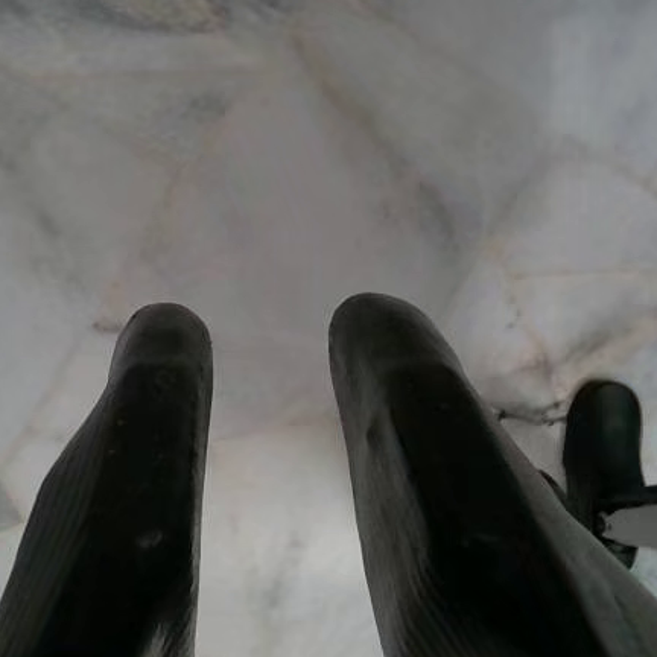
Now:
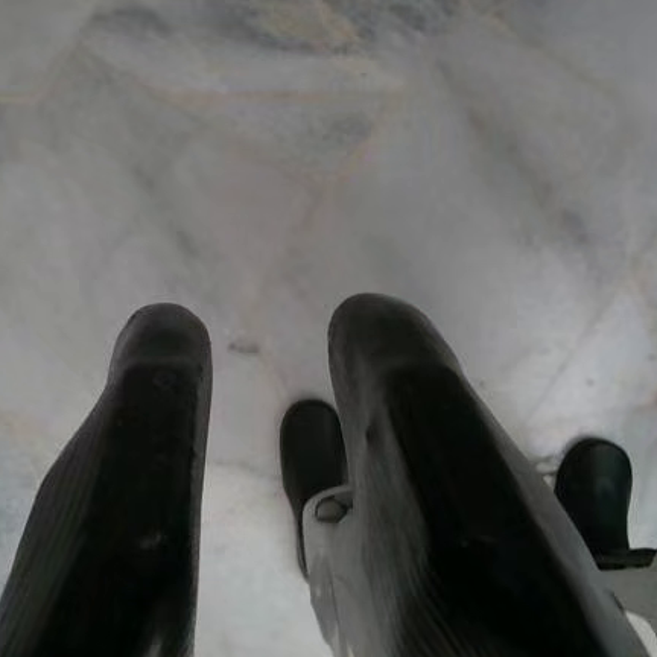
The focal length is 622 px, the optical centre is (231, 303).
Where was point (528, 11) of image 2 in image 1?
out of view
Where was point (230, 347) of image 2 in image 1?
[94, 326]
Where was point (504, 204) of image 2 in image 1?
[361, 178]
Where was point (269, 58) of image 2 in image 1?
[127, 38]
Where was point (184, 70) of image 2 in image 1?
[43, 52]
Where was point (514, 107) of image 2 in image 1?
[370, 81]
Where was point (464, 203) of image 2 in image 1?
[322, 177]
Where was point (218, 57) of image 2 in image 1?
[76, 37]
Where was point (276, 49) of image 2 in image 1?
[133, 29]
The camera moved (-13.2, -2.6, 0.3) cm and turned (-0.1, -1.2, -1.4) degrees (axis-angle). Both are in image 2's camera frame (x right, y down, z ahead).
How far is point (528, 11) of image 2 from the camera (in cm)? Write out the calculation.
Same point in image 1: out of view, so can't triangulate
Depth by eye: about 65.5 cm
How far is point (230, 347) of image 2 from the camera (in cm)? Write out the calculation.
Same point in image 1: (94, 326)
Lens distortion: small
With the camera's turn undone = (94, 326) rotated by (0.1, 1.2, 1.4) degrees = (107, 322)
Parallax in x = 107 - 230 = -123 px
Pixels from centre = 107 - 231 = -124 px
Depth = (focal length * move right - pixels from centre * move ahead) / parallax = (622 * (-13.2) - (-124) * 0.3) / (-123) = (-8210.4 - (-37.2)) / (-123) = -8173.2 / (-123) = 66.4 cm
